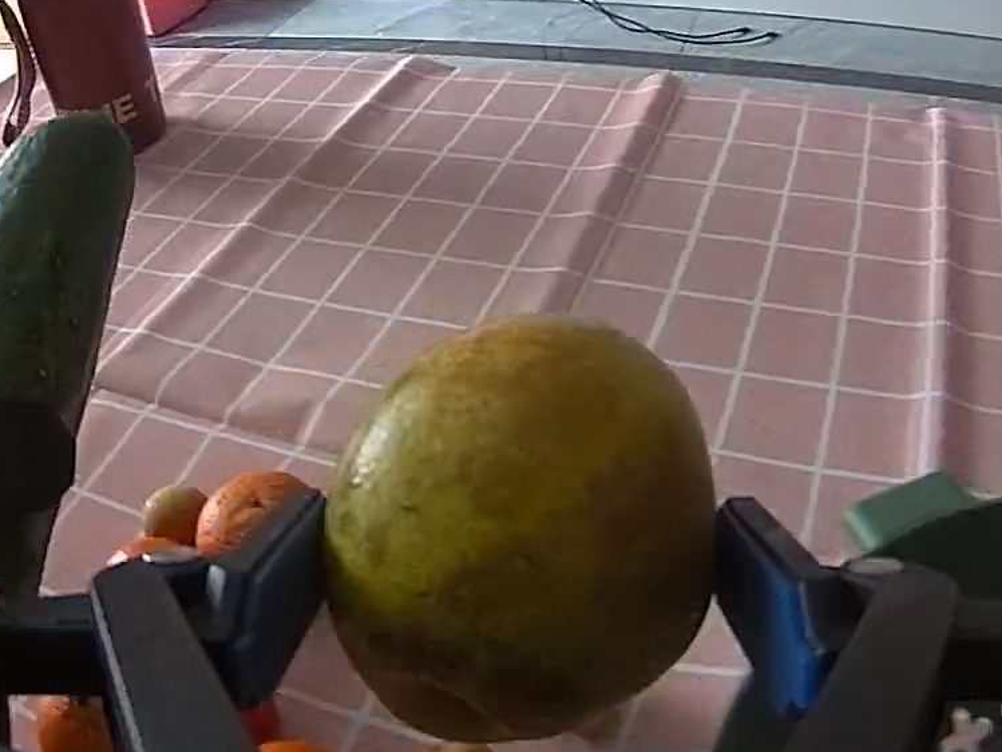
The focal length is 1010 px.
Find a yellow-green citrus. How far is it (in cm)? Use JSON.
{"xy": [522, 533], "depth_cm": 11.0}
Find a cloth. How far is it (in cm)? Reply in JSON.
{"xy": [943, 285], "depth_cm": 42.4}
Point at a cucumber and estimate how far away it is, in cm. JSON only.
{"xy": [27, 312], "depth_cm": 14.9}
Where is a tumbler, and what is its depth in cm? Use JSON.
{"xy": [80, 18], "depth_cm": 54.7}
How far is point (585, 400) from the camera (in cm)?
11.8
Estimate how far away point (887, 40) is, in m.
1.593
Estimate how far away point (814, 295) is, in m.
0.431
